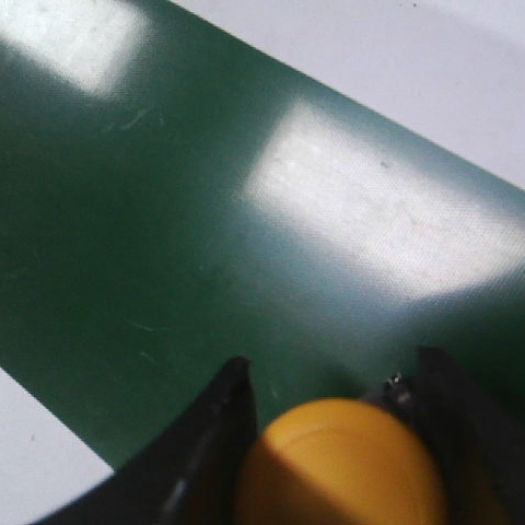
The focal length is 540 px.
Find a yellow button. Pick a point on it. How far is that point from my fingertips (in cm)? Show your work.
Where the fingertips would meet: at (344, 397), depth ≈ 11.7 cm
Yellow button: at (337, 462), depth ≈ 8.9 cm
Ahead = object depth - fingertip depth = 8.9 - 11.7 = -2.8 cm
Right of the fingertips ≈ -0.2 cm
Down from the fingertips ≈ 0.3 cm
Total distance = √(ahead² + right² + down²) = √((-2.8)² + (-0.2)² + 0.3²) = 2.8 cm
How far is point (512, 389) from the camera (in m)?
0.155
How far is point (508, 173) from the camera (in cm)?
23.6
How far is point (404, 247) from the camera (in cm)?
16.8
